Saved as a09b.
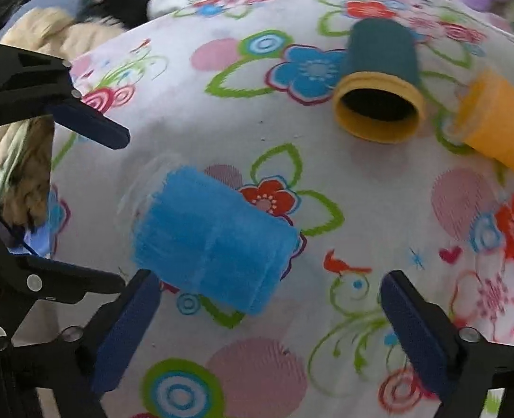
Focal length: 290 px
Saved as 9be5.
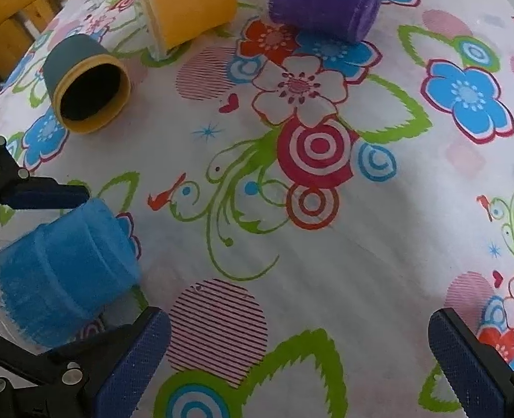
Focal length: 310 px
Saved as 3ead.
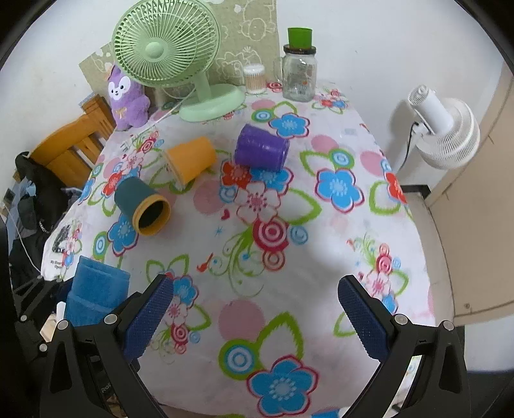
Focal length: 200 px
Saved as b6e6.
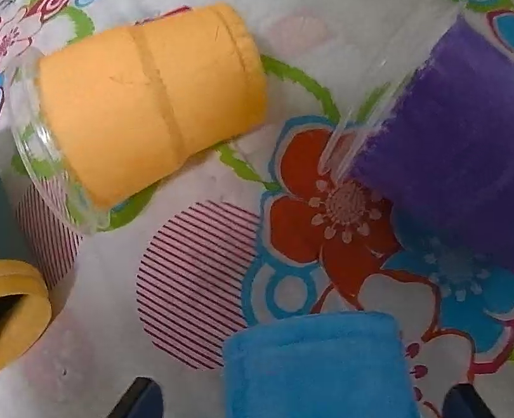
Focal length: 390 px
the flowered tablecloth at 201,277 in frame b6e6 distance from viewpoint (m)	0.148
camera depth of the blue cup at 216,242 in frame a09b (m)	0.129
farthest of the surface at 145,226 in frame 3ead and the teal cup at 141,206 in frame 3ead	surface at 145,226 in frame 3ead
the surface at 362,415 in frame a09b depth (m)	0.136
